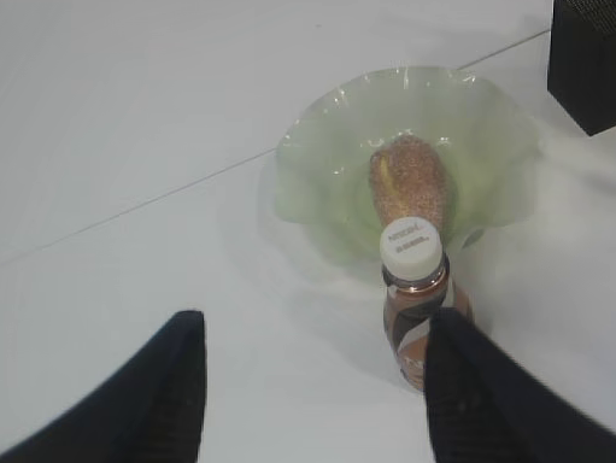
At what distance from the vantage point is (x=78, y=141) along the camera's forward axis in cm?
69.7

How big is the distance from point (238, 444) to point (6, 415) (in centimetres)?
21.5

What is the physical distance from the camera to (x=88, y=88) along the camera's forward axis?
751mm

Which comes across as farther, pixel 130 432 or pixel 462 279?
pixel 462 279

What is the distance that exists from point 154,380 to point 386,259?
23.5 cm

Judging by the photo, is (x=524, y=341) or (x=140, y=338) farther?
(x=140, y=338)

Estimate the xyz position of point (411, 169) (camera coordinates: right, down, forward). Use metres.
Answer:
(0.082, -0.049, 0.464)

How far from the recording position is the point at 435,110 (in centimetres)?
54.2

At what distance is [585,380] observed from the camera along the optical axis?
0.408m

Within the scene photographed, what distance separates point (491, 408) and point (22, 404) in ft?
1.711

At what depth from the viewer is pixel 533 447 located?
0.074 m

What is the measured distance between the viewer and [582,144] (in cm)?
51.1

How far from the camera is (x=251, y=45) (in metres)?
0.715

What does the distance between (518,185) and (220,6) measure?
0.502 m

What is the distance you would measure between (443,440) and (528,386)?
1.02 inches

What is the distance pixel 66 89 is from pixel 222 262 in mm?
387

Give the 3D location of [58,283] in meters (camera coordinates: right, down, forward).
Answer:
(-0.242, 0.050, 0.581)

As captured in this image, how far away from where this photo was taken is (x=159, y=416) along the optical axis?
89mm

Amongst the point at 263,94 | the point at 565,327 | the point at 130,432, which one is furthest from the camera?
the point at 263,94

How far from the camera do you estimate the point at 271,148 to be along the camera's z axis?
607mm

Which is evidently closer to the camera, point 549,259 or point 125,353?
point 549,259

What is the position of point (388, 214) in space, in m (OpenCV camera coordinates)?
(0.063, -0.014, 0.464)

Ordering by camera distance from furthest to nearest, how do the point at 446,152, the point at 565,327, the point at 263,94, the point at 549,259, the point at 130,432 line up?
the point at 263,94, the point at 446,152, the point at 549,259, the point at 565,327, the point at 130,432
